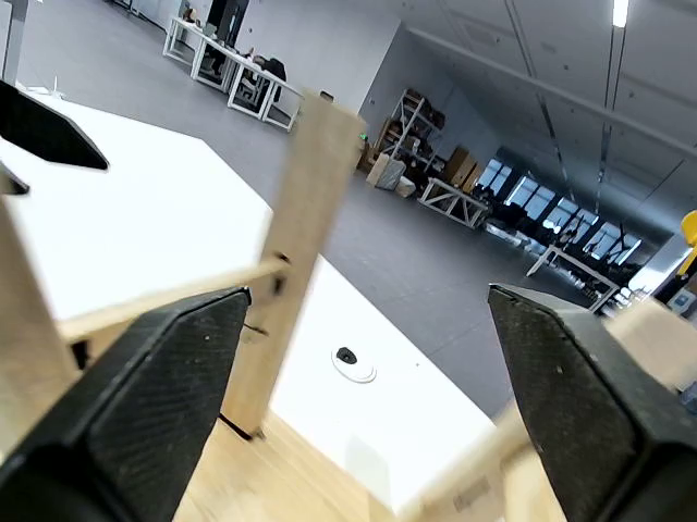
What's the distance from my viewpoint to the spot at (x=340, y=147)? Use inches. Close to 7.3 in.
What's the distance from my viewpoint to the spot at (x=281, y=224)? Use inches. Close to 8.0 in.
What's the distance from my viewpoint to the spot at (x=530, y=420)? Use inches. Close to 3.0 in.
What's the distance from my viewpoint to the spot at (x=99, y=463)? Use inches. Close to 1.8 in.
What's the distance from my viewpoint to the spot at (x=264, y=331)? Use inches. Close to 8.6 in.
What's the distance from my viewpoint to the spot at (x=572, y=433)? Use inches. Close to 2.4 in.
